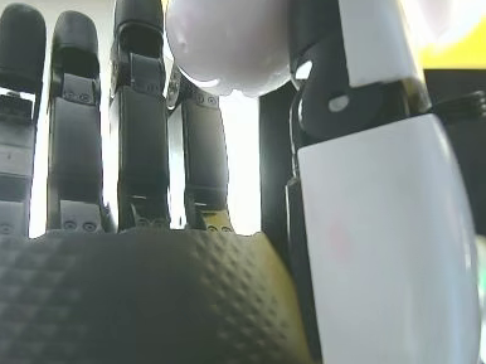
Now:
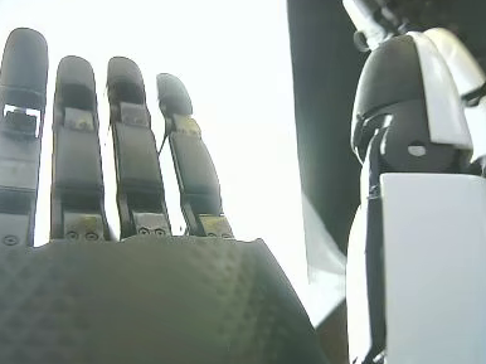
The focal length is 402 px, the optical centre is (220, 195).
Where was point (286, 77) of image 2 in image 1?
[251, 207]
